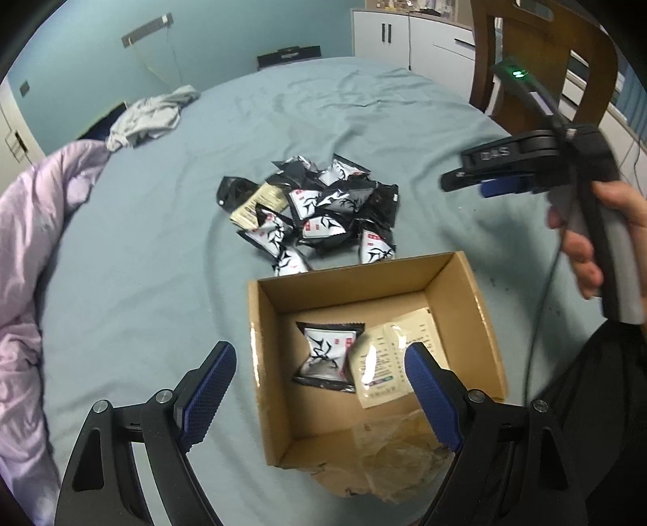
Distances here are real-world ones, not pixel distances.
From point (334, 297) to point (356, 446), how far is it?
130 millimetres

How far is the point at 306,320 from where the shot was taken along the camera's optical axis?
0.237 metres

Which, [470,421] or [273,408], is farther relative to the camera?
[273,408]

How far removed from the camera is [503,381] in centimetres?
13.9

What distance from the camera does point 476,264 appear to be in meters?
0.260

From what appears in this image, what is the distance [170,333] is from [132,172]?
436 millimetres

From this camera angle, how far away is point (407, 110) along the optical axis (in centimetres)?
43.2

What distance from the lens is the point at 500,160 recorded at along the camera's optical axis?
130 millimetres

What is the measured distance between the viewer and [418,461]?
0.110 meters

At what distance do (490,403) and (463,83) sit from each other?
53.96 inches

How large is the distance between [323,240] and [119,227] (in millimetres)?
370

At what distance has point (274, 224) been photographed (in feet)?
0.853

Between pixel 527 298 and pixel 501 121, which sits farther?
pixel 501 121

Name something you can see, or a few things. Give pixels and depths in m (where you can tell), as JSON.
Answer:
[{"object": "open cardboard box", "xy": [352, 277], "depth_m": 0.199}, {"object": "lilac duvet", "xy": [28, 263]}, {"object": "grey garment", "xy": [149, 115], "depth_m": 0.470}, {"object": "beige sachet", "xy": [384, 364], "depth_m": 0.216}, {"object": "wooden chair", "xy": [538, 60]}]

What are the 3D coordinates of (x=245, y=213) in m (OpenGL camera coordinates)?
(-0.095, 0.078, -0.295)

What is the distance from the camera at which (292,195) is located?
0.906ft

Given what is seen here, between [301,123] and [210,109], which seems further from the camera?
[210,109]

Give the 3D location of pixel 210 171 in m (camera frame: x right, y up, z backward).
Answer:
(-0.187, 0.176, -0.364)
